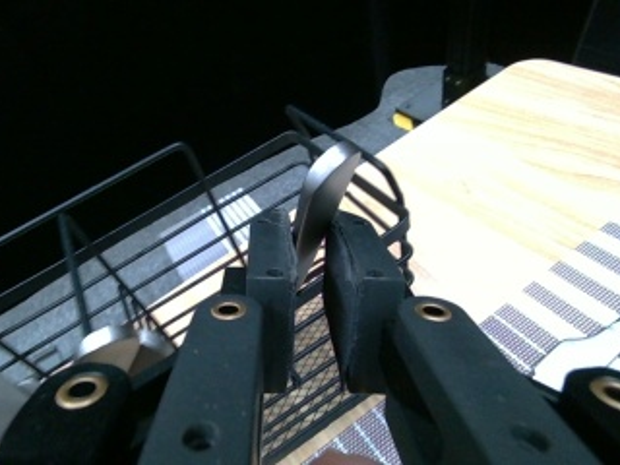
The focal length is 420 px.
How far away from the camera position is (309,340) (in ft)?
0.865

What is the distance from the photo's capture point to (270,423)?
229 millimetres

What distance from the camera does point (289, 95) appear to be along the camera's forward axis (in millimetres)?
1093

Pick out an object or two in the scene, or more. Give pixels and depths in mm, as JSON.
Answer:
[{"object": "utensil handle", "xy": [318, 204], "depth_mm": 93}]

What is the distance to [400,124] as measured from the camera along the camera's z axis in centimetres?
140.8

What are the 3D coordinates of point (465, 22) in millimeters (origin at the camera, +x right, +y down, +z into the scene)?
(419, -570, 1176)

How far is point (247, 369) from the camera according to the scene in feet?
0.191

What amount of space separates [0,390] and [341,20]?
3.616 ft

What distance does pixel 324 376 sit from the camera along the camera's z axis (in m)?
0.247

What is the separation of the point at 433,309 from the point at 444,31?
1.422 m

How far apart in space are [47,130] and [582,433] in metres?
0.942

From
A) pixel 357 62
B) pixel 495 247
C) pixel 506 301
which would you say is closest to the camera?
pixel 506 301

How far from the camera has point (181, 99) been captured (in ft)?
3.035

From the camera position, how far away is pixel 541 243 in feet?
0.915

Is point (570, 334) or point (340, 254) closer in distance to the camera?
point (340, 254)

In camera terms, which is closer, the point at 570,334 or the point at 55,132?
the point at 570,334

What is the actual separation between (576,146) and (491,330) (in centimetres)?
17.4

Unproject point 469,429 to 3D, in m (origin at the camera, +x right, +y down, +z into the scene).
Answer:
(0.019, 0.023, 0.051)
